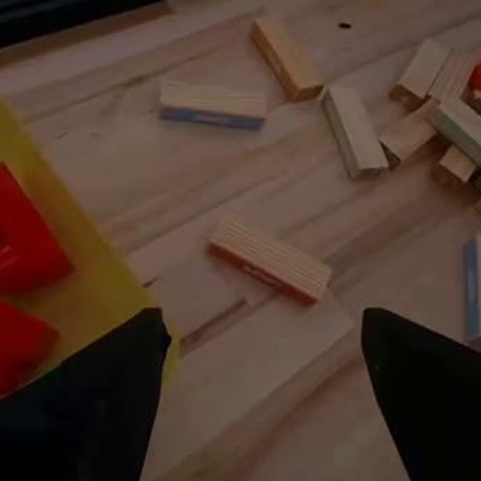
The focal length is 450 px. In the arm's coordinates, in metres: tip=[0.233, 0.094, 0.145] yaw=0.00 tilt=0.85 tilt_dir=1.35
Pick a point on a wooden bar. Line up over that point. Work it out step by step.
Wooden bar: at (268, 261)
Where the gripper would land: (178, 413)
Error right in the image ≈ 0.047 m
Error up in the image ≈ 0.087 m
Image right, in the arm's axes = (cos(yaw), sin(yaw)) = (cos(0.00), sin(0.00)) = (1.000, 0.000)
Image up, in the arm's axes = (-sin(yaw), cos(yaw)) = (0.000, 1.000)
Move = error right · image right + error up · image up = 0.047 · (1.000, 0.000) + 0.087 · (0.000, 1.000) = (0.047, 0.087) m
Target = tip + move = (0.233, 0.094) + (0.047, 0.087) = (0.280, 0.181) m
Length of the move = √(0.047² + 0.087²) = 0.099 m
Lined up before moving (within 0.02 m)? 0.099 ≥ 0.02, so no
